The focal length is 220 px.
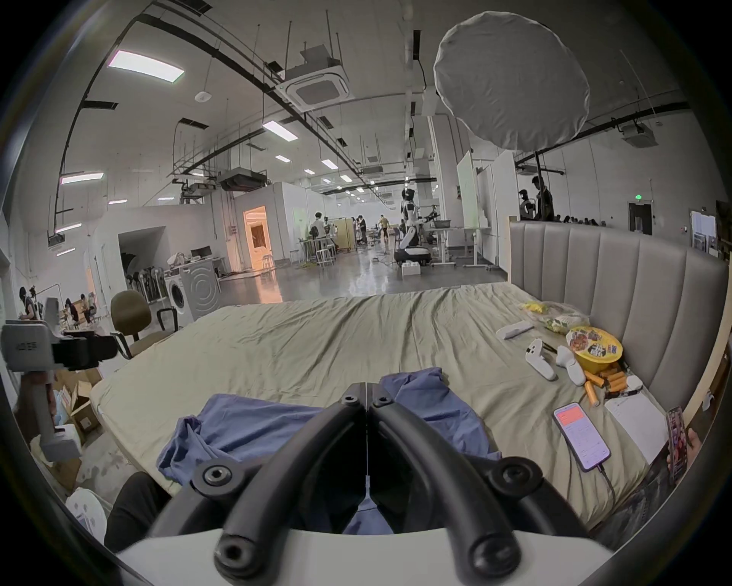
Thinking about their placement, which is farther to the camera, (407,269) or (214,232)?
(214,232)

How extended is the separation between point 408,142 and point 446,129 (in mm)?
1840

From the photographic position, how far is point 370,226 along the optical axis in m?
7.399

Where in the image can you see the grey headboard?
(618, 286)

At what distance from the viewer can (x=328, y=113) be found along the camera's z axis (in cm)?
550.4

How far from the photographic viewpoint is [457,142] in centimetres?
482.9

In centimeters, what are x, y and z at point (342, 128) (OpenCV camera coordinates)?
(-86.8, -601.2, 640.0)

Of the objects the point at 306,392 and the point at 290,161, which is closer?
the point at 306,392

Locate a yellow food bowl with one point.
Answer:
[594, 342]

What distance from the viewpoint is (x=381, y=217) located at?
23.358 ft

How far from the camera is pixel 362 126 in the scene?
6.366 meters

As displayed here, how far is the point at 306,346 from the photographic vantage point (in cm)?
72.2

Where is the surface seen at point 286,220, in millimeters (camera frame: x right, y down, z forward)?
(-2725, -2490, 6818)

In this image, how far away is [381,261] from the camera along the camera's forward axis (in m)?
5.426

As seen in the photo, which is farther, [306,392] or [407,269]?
[407,269]

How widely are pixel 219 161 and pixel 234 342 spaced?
825.4 centimetres

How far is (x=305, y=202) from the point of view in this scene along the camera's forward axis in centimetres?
755.8

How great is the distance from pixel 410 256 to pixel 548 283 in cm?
340.9

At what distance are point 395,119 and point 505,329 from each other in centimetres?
814.7

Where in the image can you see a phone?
(580, 434)
